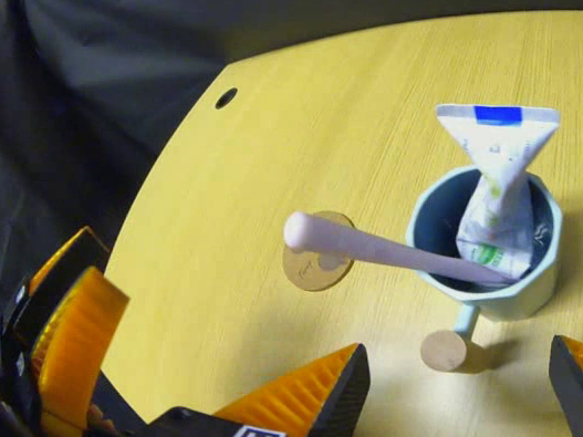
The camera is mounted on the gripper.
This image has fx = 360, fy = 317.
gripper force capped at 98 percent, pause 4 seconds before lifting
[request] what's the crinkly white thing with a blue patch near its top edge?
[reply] a small packet or tube
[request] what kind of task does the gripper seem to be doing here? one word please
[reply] grasping
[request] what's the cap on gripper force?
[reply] 98 percent
[request] Figure out whether point [191, 108] or point [159, 141] is nearer the camera.
[reply] Point [191, 108].
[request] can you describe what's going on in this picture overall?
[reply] a gripper with orange ribbed fingers is over a light wood-grain table. near it is a pale blue container holding a white packet and a pale stick with a rounded end, and there's a flat brown disc on the table too. dark fabric covers the background on the left.
[request] For point [486, 229] and the cup located at [522, 291], whose distance to the camera is larger?
[reply] Point [486, 229].
